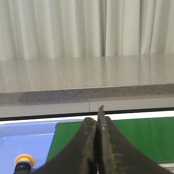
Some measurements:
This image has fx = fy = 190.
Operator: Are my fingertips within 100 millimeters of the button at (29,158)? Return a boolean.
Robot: false
